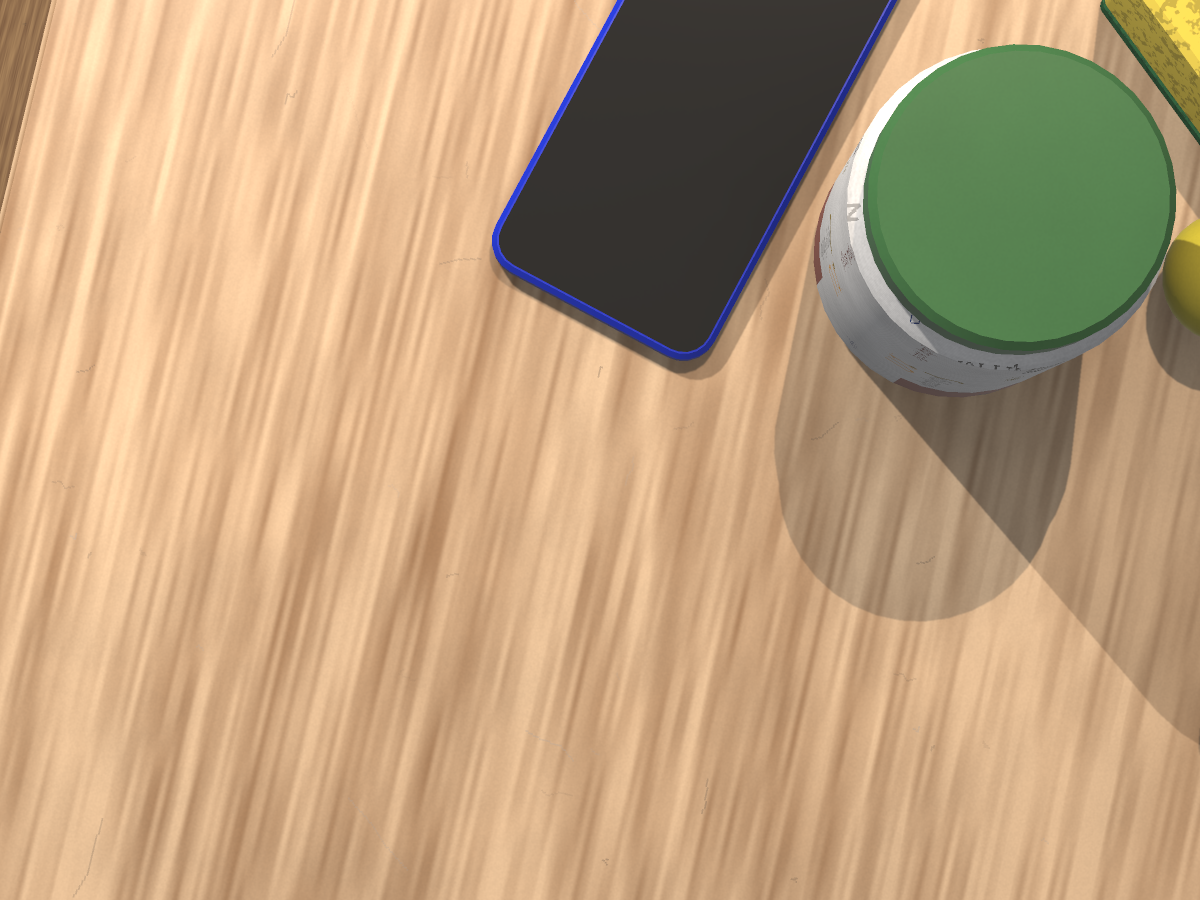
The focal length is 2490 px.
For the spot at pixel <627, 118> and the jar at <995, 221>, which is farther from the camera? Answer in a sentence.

Out of the spot at pixel <627, 118> and the jar at <995, 221>, the one further from the camera is the spot at pixel <627, 118>.

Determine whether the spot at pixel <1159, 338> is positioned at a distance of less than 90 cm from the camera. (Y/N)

Y.

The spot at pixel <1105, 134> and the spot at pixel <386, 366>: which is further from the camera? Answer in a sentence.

Of the spot at pixel <1105, 134> and the spot at pixel <386, 366>, the more distant from the viewpoint is the spot at pixel <386, 366>.

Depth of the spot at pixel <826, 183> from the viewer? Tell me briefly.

The depth of the spot at pixel <826, 183> is 71.5 cm.

